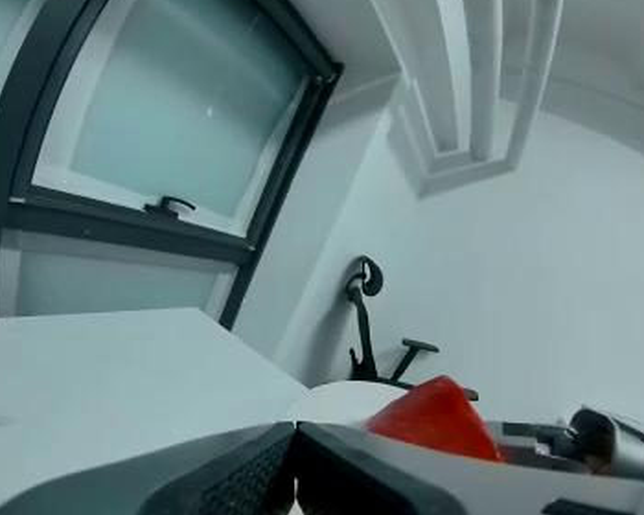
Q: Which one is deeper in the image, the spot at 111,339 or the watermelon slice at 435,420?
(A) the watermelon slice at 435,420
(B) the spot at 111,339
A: B
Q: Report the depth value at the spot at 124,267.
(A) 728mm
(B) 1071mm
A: A
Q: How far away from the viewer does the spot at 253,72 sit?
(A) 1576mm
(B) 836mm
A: B
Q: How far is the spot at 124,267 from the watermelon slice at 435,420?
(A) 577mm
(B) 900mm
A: B
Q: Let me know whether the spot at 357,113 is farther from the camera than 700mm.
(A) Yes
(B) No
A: A
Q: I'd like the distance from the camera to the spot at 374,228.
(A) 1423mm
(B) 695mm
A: A
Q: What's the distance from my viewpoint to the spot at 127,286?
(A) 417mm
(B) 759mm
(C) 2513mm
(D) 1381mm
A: B
